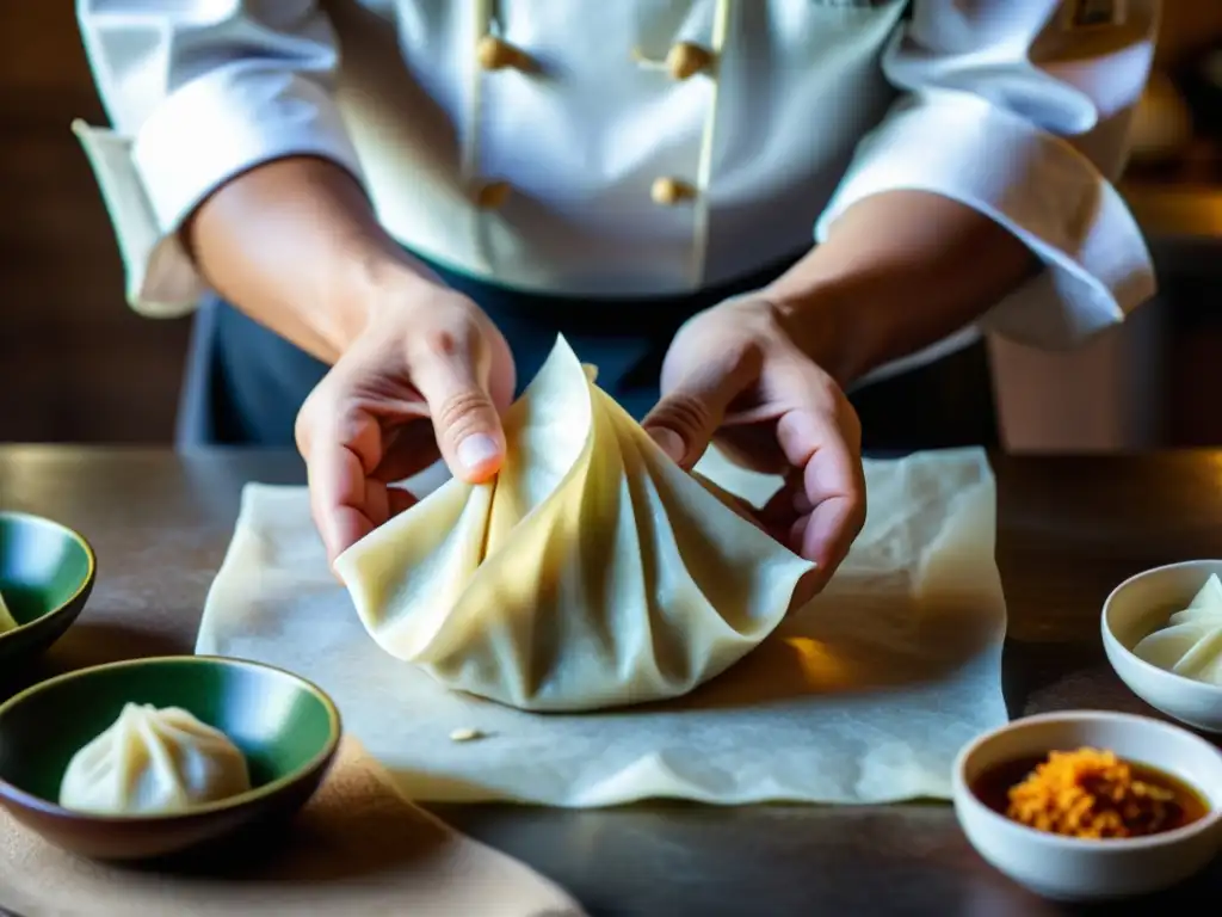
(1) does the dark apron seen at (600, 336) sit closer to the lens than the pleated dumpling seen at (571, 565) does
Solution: No.
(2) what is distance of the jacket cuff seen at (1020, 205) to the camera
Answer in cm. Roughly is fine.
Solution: Its depth is about 102 centimeters.
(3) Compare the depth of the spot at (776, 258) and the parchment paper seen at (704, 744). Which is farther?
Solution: I'd go with the spot at (776, 258).
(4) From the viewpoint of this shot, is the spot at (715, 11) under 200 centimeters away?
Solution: Yes.
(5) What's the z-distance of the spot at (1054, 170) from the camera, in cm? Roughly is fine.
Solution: About 103 centimeters from the camera.
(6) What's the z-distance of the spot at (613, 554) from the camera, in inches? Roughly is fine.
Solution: Roughly 34 inches.
